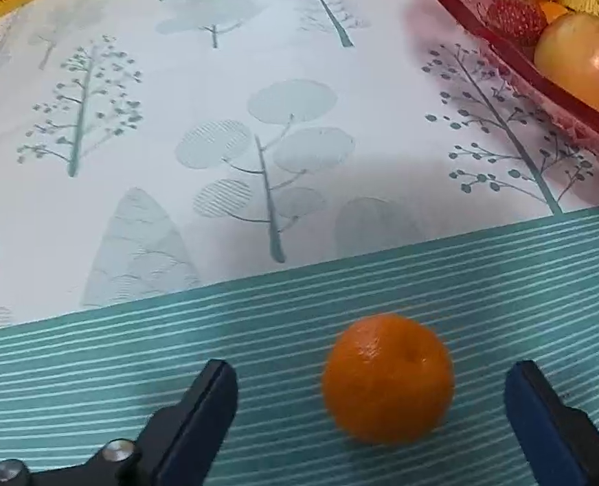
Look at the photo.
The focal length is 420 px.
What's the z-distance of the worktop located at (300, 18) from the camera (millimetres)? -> 246 millimeters
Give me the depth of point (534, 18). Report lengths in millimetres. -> 180 millimeters
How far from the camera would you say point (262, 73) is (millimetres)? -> 220 millimeters
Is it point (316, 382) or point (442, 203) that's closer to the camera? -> point (316, 382)
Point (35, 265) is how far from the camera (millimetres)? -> 173 millimeters
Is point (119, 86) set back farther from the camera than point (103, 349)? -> yes
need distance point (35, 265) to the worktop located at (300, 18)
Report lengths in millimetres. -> 210 millimeters
